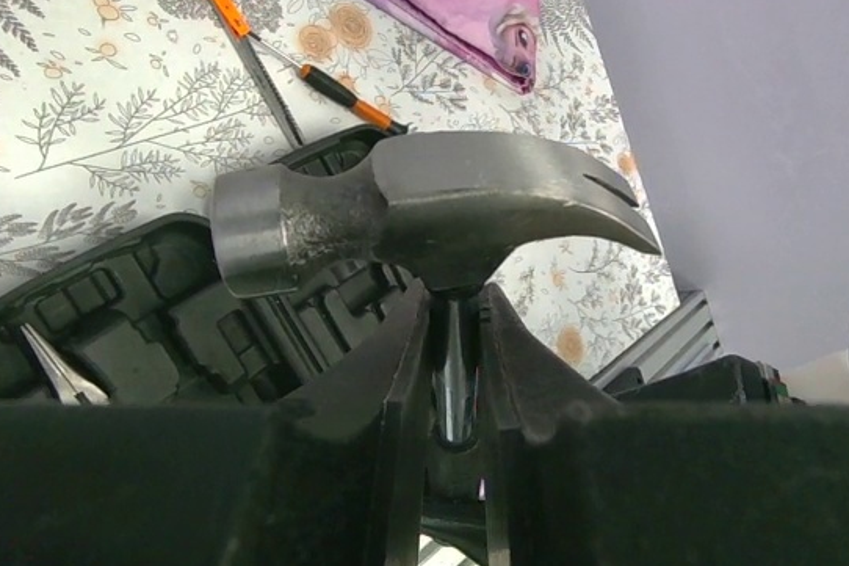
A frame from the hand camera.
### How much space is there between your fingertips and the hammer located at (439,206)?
Approx. 5.2cm.

